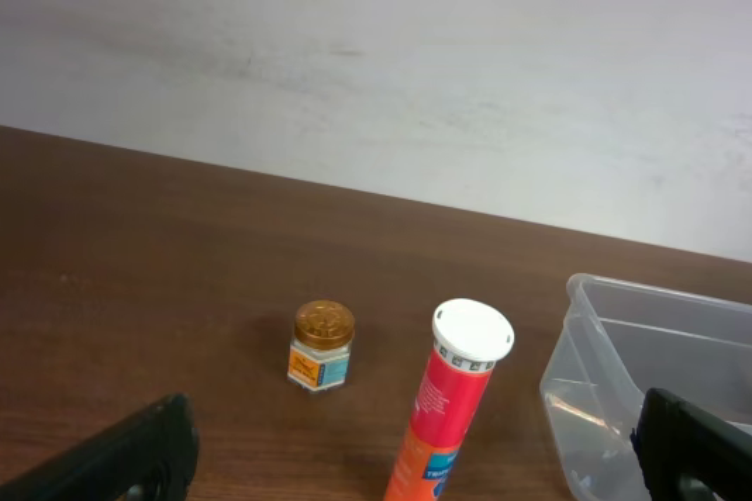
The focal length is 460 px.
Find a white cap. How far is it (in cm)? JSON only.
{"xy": [473, 331], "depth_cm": 18.0}
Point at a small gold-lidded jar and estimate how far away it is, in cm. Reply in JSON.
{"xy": [324, 318], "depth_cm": 30.0}
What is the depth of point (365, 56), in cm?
54.2
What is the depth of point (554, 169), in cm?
62.9
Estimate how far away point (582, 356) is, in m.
0.297
